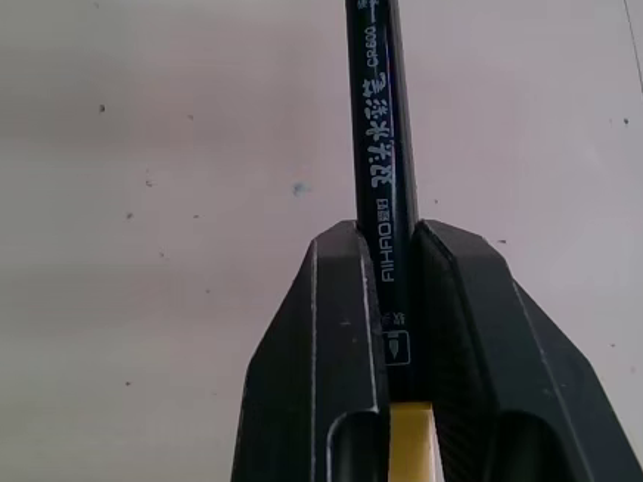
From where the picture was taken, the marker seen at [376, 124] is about 9.7 centimeters away.
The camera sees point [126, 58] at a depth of 15.0 centimeters.
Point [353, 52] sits 10.1 centimeters from the camera.
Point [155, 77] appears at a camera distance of 15.3 centimeters.
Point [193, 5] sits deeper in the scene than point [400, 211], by 6.8 centimeters.
